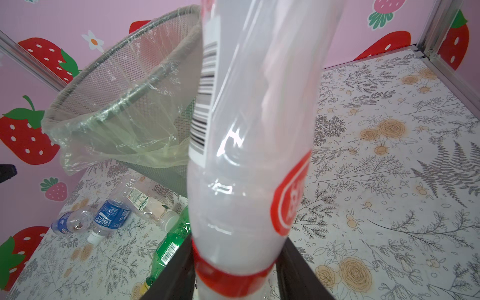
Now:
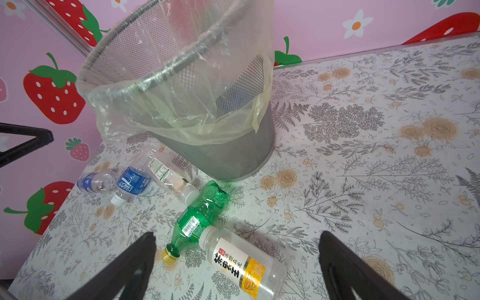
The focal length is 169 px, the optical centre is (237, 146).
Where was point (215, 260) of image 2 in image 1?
hidden
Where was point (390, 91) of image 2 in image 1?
[347, 100]
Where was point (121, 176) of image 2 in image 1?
[99, 211]
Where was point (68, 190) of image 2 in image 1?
[42, 236]
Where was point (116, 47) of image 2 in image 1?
[88, 84]
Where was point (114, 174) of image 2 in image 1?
[92, 211]
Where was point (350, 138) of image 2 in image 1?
[318, 146]
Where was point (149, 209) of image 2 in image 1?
[130, 243]
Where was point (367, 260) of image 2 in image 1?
[345, 262]
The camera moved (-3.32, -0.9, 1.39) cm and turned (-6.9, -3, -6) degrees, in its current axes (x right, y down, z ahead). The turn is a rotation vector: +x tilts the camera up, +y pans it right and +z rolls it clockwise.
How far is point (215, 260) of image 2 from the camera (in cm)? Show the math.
Match in image 1: hidden, so can't triangulate
Depth by eye ~ 27.2 cm
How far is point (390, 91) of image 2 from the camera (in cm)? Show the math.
Match in image 1: (347, 100)
Lens distortion: small
Without the rotation = (347, 100) rotated by (6.9, 3, 6) degrees = (370, 88)
Disparity in x = 370 - 390 = -20 px
Pixels from centre = 370 - 237 = 133 px
Depth = (focal length * move right - pixels from centre * move ahead) / disparity = (169 * (-3.32) - 133 * 1.39) / (-20) = (-561.08 - 184.87) / (-20) = -745.95 / (-20) = 37.3 cm
